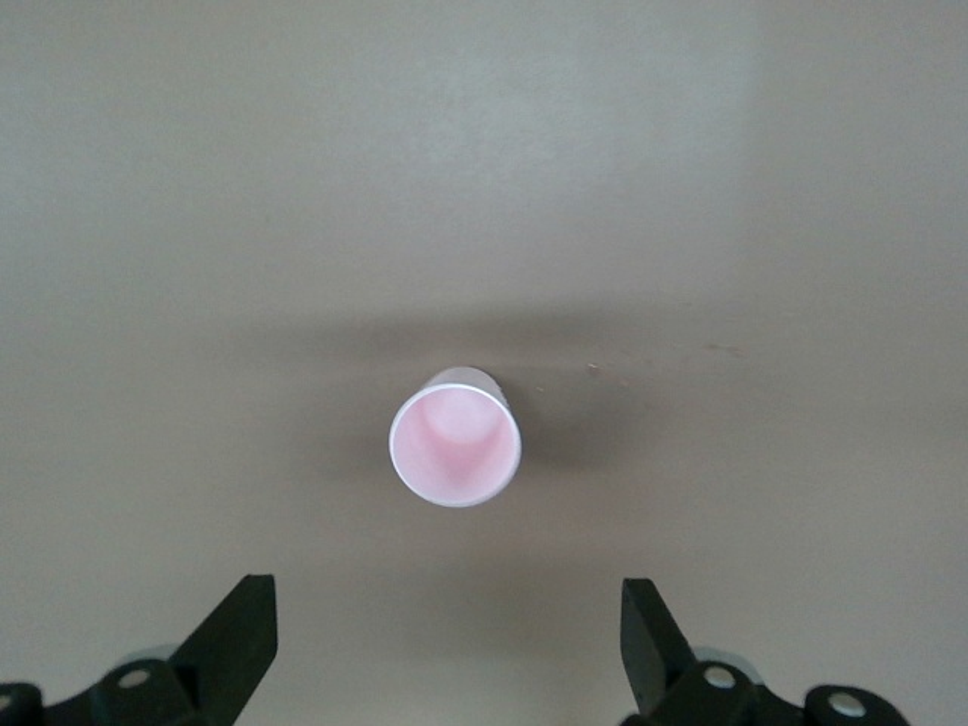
### If the jaws kept going straight ahead, would they pass within 3 cm of the pink cup seen at (456, 437)? Reply YES or NO.
YES

### remaining end effector advance to the pink cup seen at (456, 437)?
26.5 cm

